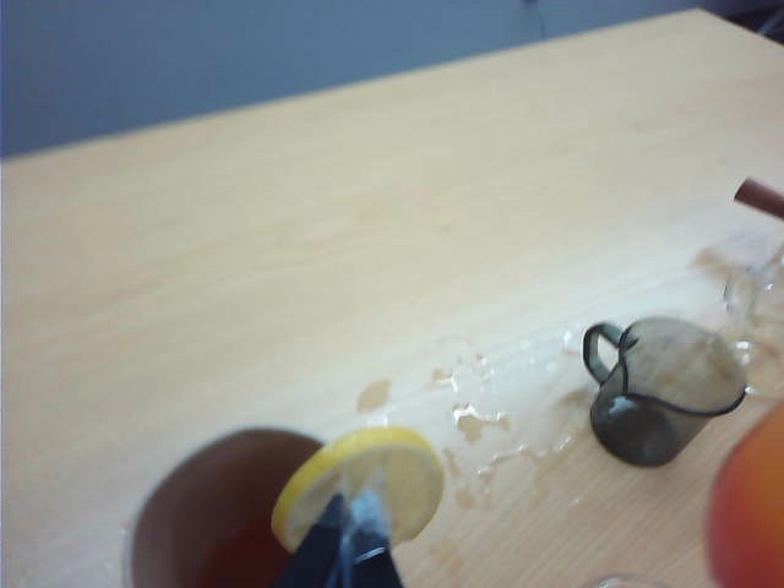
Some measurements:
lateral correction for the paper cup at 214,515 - Left.
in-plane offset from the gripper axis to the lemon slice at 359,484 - Left by 0.5 cm, down by 5.6 cm.
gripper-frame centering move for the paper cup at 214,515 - Left by 5.9 cm, down by 8.7 cm.
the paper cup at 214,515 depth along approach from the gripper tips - 7.2 cm.
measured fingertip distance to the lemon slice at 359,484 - 8.1 cm.
